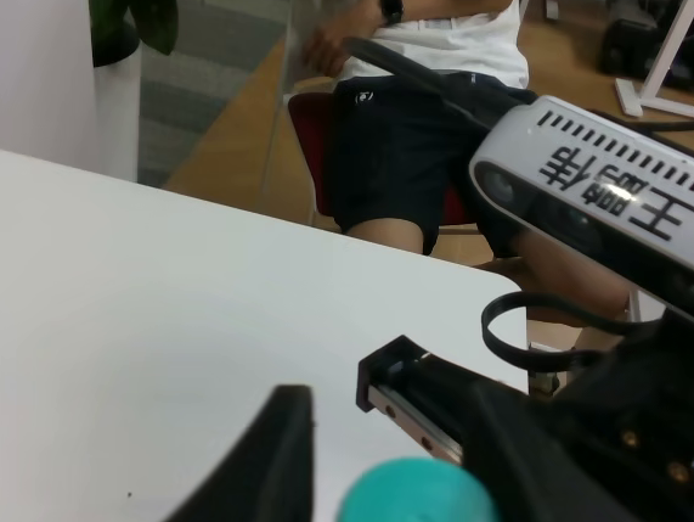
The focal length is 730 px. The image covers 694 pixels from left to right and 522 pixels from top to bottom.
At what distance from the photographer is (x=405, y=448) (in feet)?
1.545

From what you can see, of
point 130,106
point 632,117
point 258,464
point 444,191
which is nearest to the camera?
point 258,464

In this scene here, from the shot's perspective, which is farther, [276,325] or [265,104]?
[265,104]

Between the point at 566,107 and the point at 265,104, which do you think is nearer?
the point at 566,107

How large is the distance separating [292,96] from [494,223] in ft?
1.623

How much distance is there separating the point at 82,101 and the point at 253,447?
1.043m

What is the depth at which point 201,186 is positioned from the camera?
6.078 feet

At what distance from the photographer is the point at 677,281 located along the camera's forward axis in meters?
0.148

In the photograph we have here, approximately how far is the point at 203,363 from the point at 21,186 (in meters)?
0.251

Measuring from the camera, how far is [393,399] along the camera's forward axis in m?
0.206

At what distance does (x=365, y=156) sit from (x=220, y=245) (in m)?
0.594

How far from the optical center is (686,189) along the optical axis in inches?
5.85

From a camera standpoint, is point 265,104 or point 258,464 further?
point 265,104

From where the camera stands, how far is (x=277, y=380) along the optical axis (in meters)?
0.498

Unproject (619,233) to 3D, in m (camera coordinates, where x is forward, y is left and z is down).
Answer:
(0.151, -0.056, -0.006)

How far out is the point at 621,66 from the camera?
10.235ft

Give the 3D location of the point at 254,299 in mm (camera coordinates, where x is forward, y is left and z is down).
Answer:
(558, 70, 29)

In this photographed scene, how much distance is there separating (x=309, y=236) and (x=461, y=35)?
2.418 feet

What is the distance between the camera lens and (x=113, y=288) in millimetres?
545

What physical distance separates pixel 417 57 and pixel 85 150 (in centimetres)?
53.9

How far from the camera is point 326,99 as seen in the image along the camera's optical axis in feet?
4.483

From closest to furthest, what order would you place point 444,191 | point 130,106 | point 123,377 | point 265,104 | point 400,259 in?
point 123,377 → point 400,259 → point 444,191 → point 130,106 → point 265,104

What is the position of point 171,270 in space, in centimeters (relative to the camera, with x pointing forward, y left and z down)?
(57.1, 13.4, 0.7)
